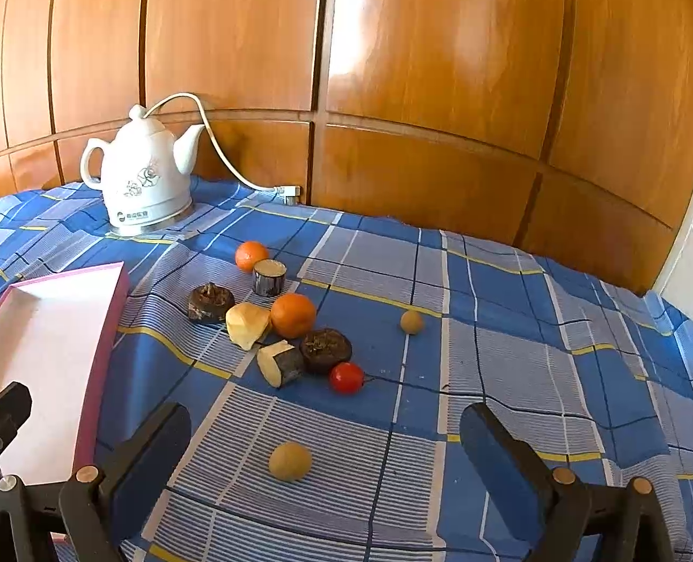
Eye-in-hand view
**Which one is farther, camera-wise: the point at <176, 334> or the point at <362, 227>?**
the point at <362, 227>

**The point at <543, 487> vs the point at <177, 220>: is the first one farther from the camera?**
no

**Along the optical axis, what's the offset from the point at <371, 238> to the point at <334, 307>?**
-13.4 cm

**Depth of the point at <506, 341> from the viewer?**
33.2 cm

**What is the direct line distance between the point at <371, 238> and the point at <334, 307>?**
16.8 cm

